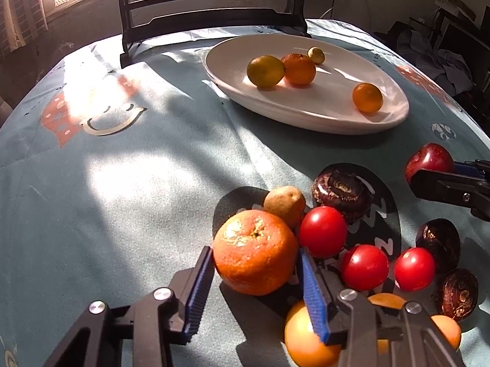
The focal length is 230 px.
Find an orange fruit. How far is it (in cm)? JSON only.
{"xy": [255, 246], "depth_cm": 10.4}
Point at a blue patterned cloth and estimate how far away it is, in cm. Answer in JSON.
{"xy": [76, 214], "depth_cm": 13.6}
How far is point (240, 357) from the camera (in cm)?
10.0
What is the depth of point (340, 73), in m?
0.294
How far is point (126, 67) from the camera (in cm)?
28.0
